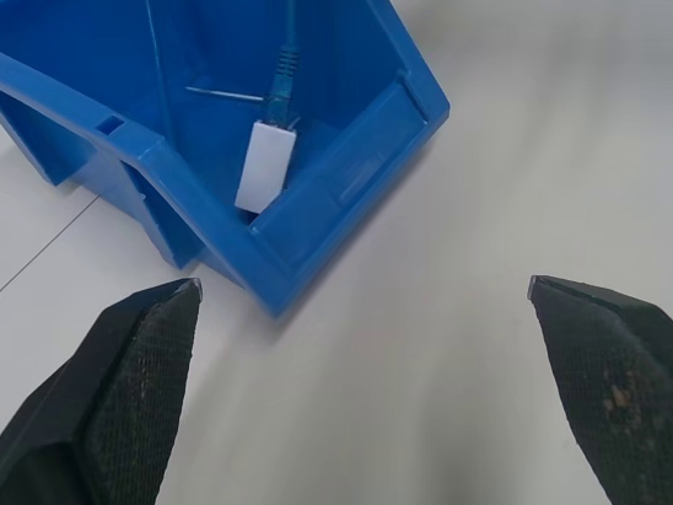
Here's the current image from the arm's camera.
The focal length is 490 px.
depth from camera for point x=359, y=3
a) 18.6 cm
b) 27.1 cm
a
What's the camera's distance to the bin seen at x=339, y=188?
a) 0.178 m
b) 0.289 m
a
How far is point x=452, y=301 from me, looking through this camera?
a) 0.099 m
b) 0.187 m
b
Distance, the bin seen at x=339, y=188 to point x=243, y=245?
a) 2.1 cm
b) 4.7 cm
b
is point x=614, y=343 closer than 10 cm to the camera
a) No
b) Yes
b
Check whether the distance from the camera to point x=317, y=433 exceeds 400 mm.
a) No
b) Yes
a
